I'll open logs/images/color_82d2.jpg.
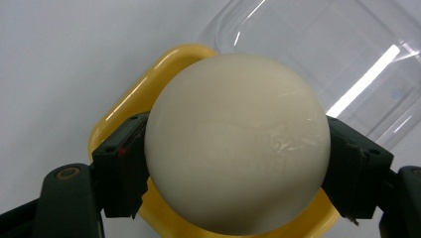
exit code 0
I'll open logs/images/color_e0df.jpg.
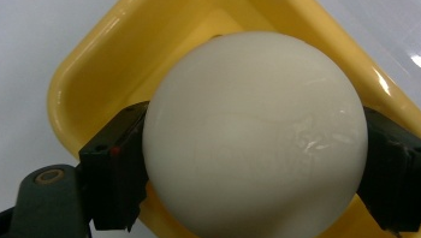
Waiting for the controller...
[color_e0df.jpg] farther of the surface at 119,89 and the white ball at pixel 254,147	surface at 119,89
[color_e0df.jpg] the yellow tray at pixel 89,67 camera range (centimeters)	9
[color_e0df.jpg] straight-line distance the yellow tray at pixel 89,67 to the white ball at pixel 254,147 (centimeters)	6
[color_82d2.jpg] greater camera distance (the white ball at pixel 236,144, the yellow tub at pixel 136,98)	yellow tub
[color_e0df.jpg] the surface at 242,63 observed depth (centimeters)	7
